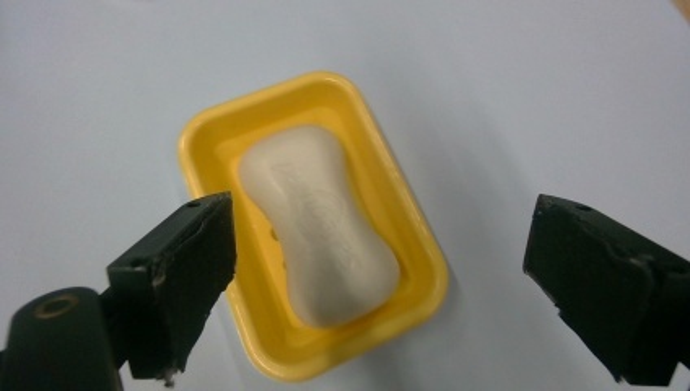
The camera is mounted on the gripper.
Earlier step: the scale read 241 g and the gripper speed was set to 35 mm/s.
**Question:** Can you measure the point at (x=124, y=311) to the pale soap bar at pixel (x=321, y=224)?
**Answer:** 3.6 inches

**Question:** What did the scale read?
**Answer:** 241 g

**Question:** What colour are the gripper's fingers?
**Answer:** The gripper's fingers are black.

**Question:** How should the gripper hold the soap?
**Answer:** Gently, around its narrow middle

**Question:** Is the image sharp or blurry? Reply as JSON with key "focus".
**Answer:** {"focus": "blurry"}

